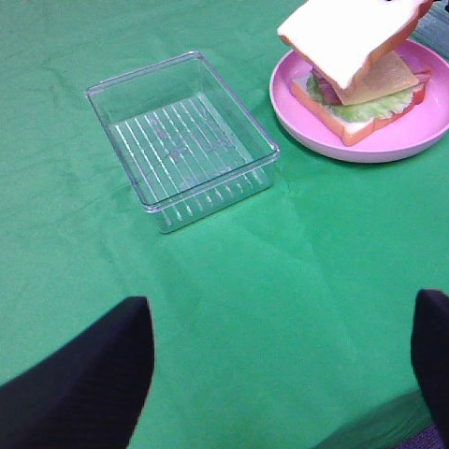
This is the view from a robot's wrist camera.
**Question:** How far does the TCP still need to travel forward to reach the level of the plate at pixel (415, 131)?
**Answer:** 15.4 in.

**Question:** What is the depth gap between the gripper fingertips and the bread slice at pixel (340, 36), along the approach direction only?
**Answer:** 14.6 in.

**Question:** is the plate at pixel (415, 131) more right than the gripper fingers
**Answer:** Yes.

**Question:** Align with the bread slice at pixel (340, 36): left or right?
**Answer:** Right.

**Question:** Find how much the bread slice at pixel (340, 36) is above or below the end effector axis, per the wrist camera.
**Answer:** 2.5 in up.

